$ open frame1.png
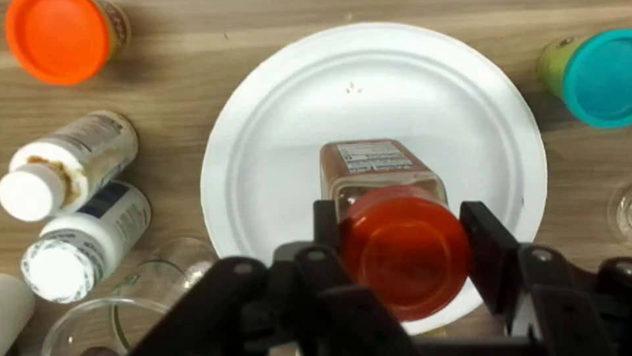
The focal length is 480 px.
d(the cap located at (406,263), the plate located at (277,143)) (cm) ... 17.9
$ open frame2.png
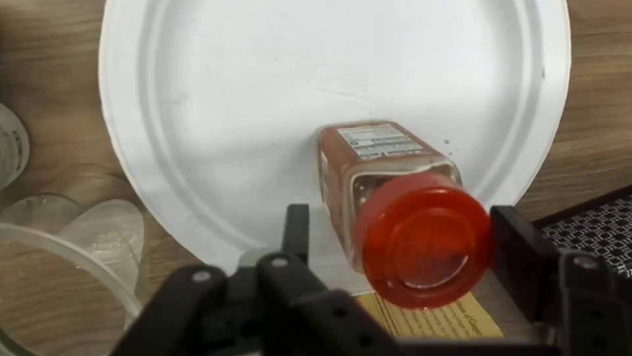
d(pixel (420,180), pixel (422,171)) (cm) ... 1.3
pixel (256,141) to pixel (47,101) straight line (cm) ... 9.9
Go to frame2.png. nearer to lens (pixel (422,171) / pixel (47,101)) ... pixel (422,171)
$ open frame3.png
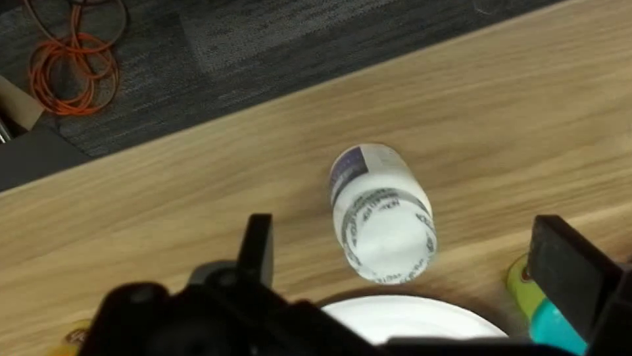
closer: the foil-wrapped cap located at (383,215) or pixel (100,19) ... foil-wrapped cap located at (383,215)
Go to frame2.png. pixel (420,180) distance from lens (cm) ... 15.3
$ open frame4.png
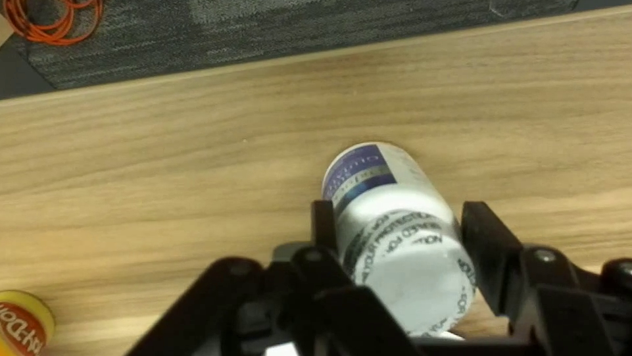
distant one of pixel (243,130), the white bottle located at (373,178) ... pixel (243,130)
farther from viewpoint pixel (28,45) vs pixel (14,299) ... pixel (28,45)
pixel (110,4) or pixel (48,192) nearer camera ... pixel (48,192)
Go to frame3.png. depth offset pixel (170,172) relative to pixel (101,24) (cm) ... -99.7
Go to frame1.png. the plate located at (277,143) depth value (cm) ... 31.5
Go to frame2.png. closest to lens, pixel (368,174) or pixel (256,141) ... pixel (368,174)
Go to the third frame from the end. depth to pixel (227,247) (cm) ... 24.3
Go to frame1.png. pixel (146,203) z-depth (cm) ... 33.1
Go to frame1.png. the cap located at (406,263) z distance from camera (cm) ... 15.1
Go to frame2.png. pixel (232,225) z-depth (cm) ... 24.4
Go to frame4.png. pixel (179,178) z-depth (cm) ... 22.4
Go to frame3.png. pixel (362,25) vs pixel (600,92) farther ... pixel (362,25)
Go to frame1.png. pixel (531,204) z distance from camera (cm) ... 30.7
